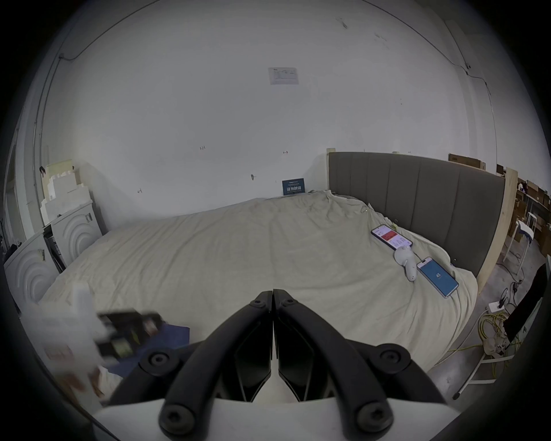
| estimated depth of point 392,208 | 579mm. |
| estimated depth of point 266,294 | 102mm. |
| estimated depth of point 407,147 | 1299mm. |
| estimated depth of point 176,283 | 430mm. |
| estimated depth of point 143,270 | 477mm. |
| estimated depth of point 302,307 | 78mm. |
